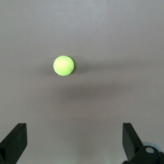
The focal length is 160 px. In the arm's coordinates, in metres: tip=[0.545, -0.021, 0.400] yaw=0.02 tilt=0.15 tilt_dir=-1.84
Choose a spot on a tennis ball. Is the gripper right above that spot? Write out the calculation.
Tennis ball: pixel (63, 66)
Where the gripper would land: (87, 56)
Offset right in the picture ≈ -0.071 m
Offset up in the picture ≈ -0.021 m
Picture right, in the arm's axes = (cos(yaw), sin(yaw)) = (cos(0.02), sin(0.02)) = (1.000, 0.020)
Picture up, in the arm's axes = (-sin(yaw), cos(yaw)) = (-0.020, 1.000)
Move = offset right · picture right + offset up · picture up = -0.071 · (1.000, 0.020) + (-0.021) · (-0.020, 1.000) = (-0.071, -0.022) m
Target = tip + move = (0.545, -0.021) + (-0.071, -0.022) = (0.474, -0.043) m
Distance to move = √((-0.071)² + (-0.022)²) = 0.074 m
Lined up (within 0.02 m)? 0.074 ≥ 0.02, so no
